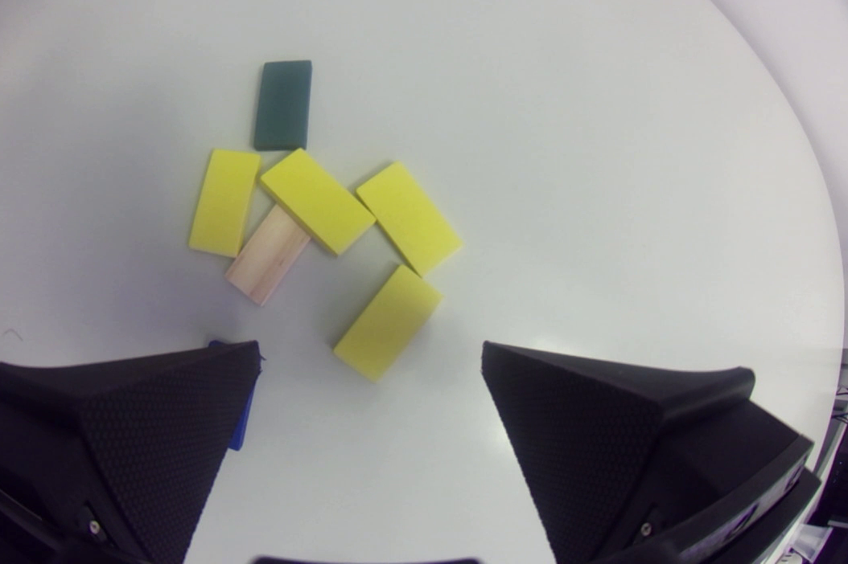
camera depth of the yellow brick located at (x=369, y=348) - 133 mm
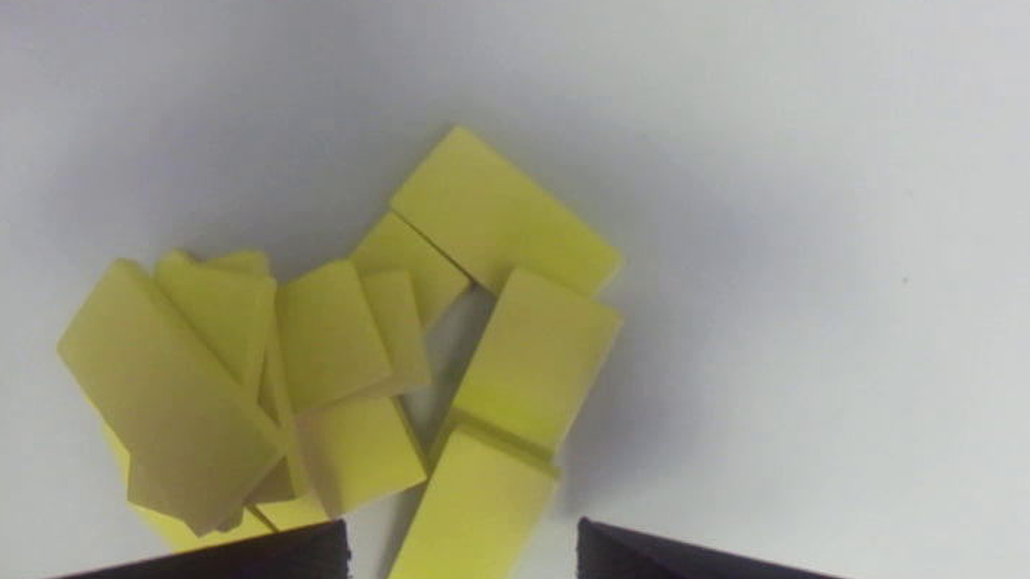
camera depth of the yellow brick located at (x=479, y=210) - 122 mm
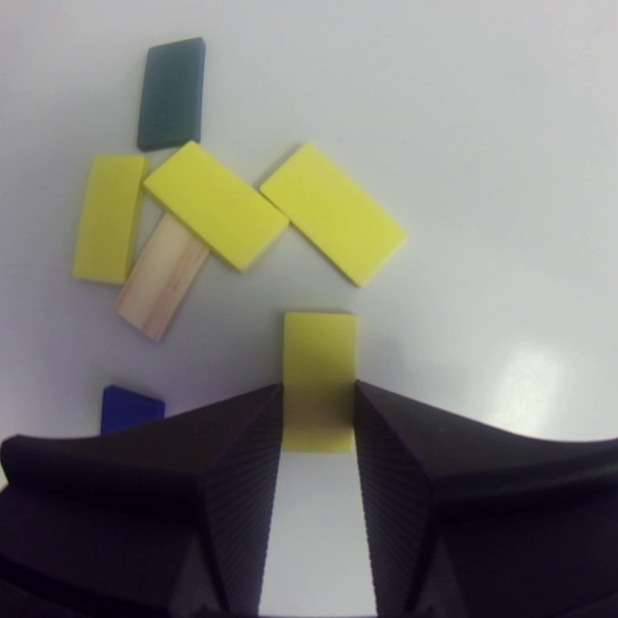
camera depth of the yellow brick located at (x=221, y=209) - 109 mm
